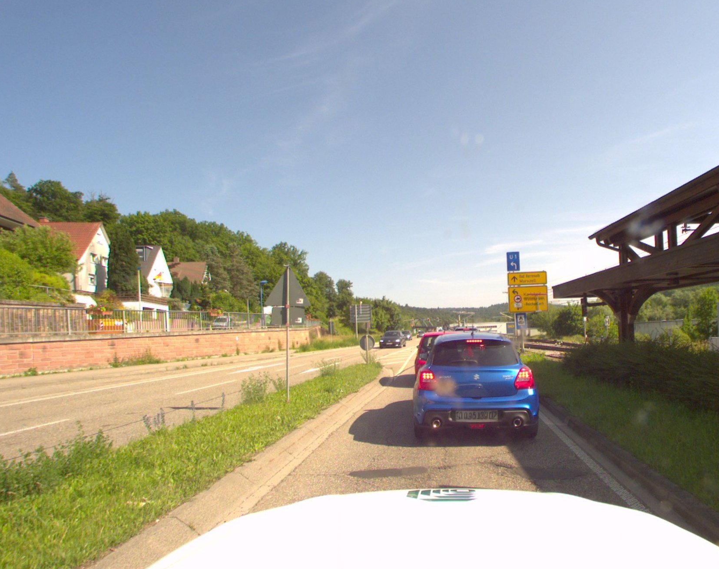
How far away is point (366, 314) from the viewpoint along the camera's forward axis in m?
61.7

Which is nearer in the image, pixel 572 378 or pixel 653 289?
pixel 572 378

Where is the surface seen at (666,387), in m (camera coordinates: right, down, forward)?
(5.26, 1.71, 6.27)

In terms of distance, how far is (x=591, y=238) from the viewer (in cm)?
1254

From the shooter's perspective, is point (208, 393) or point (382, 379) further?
point (382, 379)

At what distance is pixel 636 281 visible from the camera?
948 cm

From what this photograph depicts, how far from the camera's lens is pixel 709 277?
30.2 ft

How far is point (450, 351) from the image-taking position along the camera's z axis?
220 inches

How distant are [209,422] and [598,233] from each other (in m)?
11.4

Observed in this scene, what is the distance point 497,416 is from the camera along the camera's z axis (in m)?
5.12

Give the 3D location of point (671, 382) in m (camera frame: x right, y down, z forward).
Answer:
(5.17, 1.57, 6.04)

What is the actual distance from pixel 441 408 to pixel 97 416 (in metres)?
6.81

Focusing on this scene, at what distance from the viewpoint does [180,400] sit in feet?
33.6

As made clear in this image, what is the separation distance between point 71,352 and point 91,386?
5.17 metres

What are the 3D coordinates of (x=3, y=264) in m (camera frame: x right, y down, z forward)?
(-17.50, -0.73, 25.24)

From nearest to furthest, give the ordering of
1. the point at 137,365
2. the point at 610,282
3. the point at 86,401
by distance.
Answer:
the point at 610,282
the point at 86,401
the point at 137,365

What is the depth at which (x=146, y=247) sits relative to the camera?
76385 millimetres

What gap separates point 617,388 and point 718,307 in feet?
214

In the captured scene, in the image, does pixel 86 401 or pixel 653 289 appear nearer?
pixel 86 401

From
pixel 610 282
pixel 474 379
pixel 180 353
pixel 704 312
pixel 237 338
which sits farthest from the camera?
pixel 704 312

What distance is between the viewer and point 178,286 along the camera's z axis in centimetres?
6475

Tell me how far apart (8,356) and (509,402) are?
1722cm

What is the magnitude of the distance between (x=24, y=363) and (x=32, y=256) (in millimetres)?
16944
